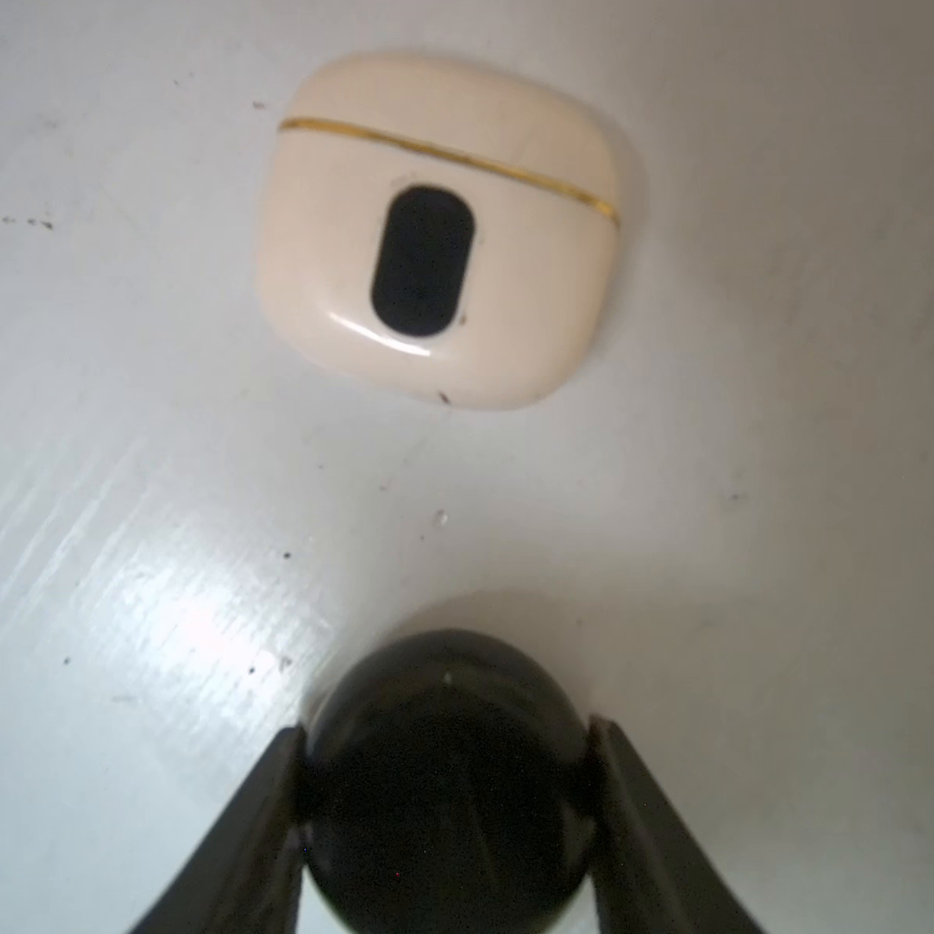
For the cream case, the width is 5.1 cm.
The cream case lies at roughly 7.2 cm from the camera.
From the viewpoint of this photo, the bench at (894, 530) is 9.7 cm away.
The estimated distance from the cream case at (438, 228) to the bench is 9.7 cm.
